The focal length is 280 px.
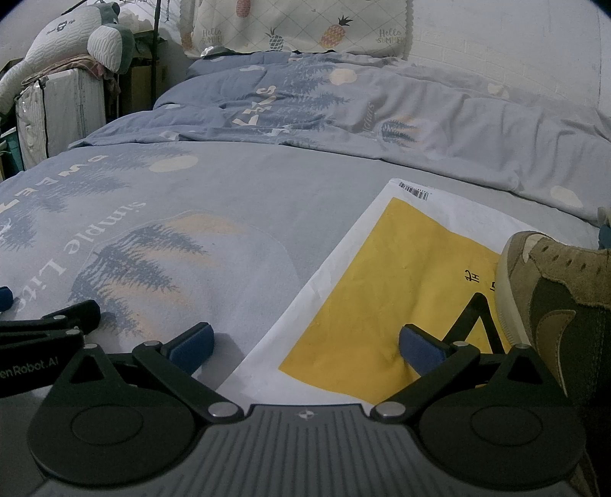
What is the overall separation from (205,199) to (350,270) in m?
0.186

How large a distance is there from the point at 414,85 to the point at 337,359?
0.804 m

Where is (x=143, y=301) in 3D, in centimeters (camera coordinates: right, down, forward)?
(-10.4, 2.7, 16.1)

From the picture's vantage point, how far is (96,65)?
2.382 feet

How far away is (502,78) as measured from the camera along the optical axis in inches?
32.61

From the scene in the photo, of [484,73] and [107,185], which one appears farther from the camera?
[484,73]

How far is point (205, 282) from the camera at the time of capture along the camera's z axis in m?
0.179

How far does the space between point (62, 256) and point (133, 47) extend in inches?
45.79

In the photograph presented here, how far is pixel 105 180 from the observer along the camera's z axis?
0.345 meters

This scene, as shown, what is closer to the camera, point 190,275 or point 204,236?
point 190,275

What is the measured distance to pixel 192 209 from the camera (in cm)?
26.4

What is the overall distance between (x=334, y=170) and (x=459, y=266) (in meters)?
0.242

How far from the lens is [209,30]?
0.993 m

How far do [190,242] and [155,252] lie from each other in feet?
0.097

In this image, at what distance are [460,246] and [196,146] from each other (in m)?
0.468

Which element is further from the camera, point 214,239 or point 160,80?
point 160,80

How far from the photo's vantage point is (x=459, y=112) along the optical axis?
60.6 centimetres

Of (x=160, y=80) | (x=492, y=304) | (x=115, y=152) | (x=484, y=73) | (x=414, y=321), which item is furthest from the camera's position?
(x=160, y=80)

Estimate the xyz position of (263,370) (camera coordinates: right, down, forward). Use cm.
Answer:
(-1.9, 4.9, 12.0)

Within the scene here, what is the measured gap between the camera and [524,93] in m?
0.715

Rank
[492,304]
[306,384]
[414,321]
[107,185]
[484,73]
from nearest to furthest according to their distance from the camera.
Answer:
[306,384] < [414,321] < [492,304] < [107,185] < [484,73]

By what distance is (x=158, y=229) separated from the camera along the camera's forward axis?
0.228m

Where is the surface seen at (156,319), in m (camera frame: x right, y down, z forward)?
(-0.089, 0.036, 0.151)
